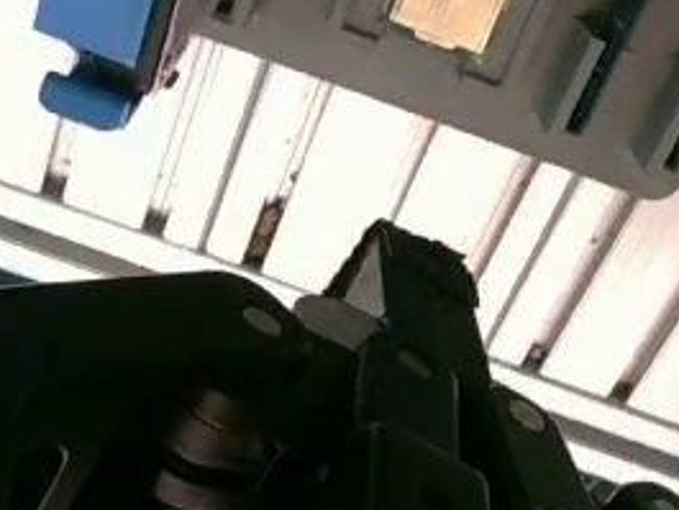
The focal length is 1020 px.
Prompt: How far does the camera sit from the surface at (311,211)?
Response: about 38.6 cm

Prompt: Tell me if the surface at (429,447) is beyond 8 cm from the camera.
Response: yes

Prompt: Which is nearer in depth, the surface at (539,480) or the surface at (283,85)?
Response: the surface at (539,480)

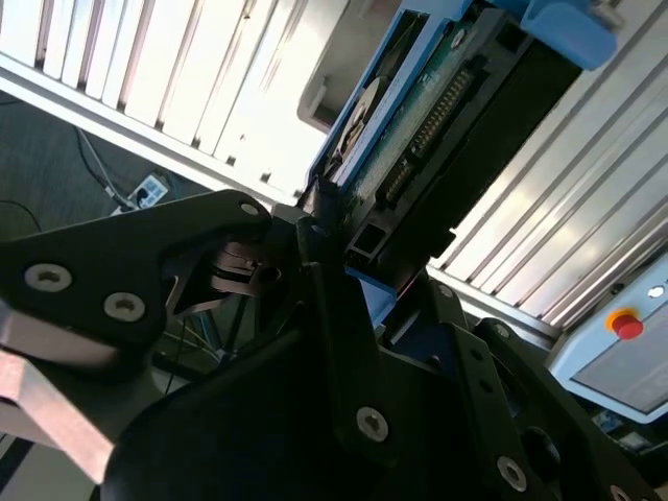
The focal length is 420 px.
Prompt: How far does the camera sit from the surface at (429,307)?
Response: about 12.3 cm

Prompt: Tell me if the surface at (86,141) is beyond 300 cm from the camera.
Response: no

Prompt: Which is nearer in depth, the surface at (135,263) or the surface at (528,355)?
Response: the surface at (135,263)

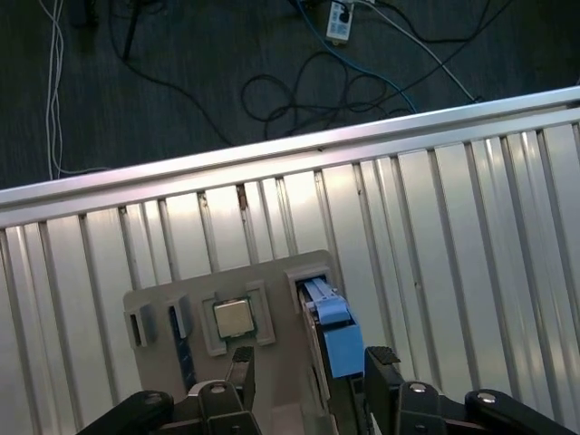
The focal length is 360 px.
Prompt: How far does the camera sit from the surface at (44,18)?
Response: about 118.9 cm

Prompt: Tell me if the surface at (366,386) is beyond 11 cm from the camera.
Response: yes

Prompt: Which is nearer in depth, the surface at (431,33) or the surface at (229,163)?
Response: the surface at (229,163)

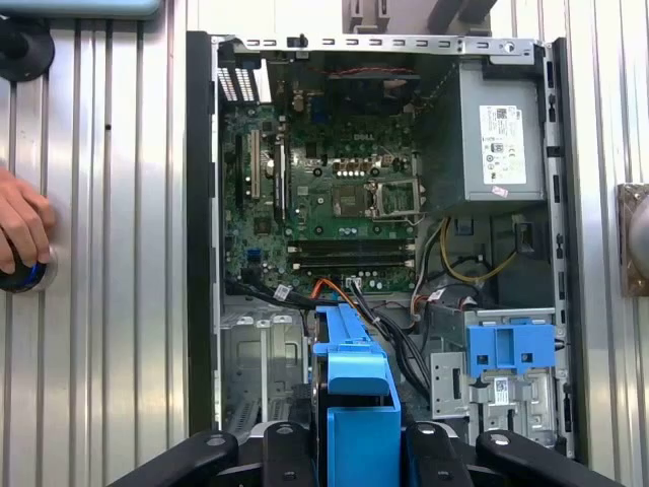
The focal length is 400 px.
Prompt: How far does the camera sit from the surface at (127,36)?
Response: about 53.3 cm

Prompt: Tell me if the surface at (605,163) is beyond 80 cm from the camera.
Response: no

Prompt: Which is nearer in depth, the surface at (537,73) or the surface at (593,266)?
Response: the surface at (537,73)

